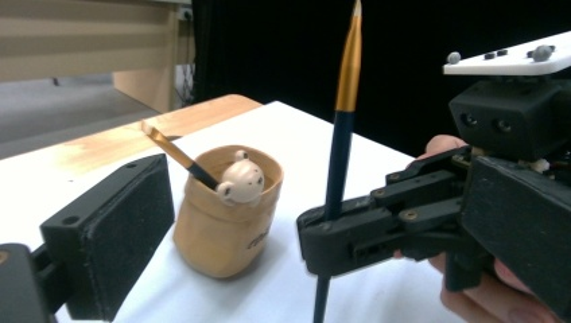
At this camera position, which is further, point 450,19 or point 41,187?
point 450,19

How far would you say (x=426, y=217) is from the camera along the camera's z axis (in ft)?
0.405

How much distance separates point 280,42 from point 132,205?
1.064 m

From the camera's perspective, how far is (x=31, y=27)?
1.141 m

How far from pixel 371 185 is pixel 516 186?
0.331 meters

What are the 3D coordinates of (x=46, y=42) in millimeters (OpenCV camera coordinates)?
(-990, -494, 1202)

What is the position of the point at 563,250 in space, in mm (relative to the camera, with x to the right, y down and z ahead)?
(58, 19, 61)

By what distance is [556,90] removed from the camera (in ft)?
0.388

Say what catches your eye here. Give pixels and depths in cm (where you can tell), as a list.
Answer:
- dark-handled brush (341, 155)
- wooden bear-faced holder (225, 222): 20.2 cm

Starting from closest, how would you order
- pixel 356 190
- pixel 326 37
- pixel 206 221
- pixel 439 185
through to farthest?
pixel 439 185 → pixel 206 221 → pixel 356 190 → pixel 326 37

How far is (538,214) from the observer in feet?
0.218

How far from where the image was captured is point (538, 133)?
0.121m

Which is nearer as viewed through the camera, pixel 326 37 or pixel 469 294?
pixel 469 294

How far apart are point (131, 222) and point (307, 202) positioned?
27.4 cm

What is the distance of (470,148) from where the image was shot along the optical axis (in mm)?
167

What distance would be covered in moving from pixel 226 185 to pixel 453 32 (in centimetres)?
74.1

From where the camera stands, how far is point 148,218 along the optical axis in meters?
0.080

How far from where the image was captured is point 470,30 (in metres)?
0.666
